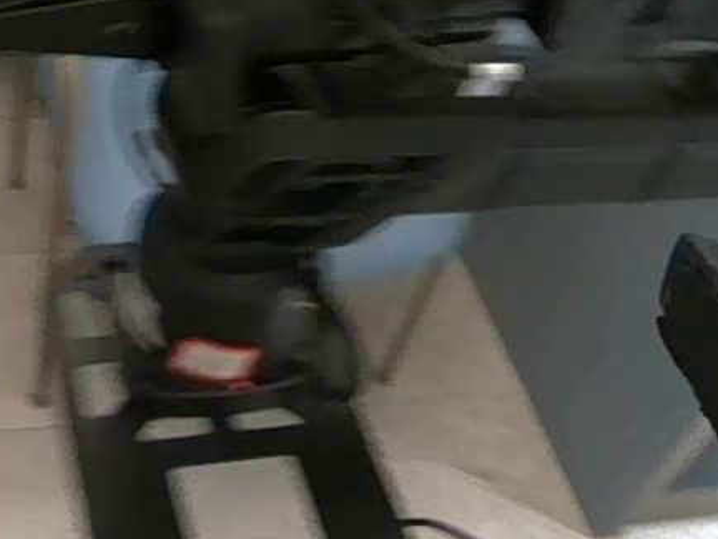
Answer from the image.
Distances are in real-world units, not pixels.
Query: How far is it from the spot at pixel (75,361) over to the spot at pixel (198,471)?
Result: 88 mm
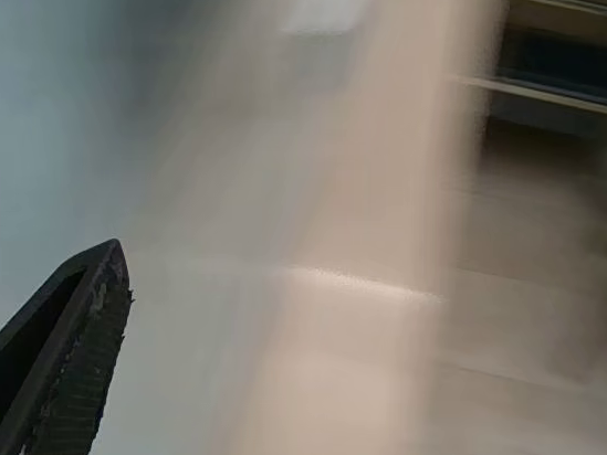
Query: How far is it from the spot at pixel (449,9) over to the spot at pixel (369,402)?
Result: 539 mm
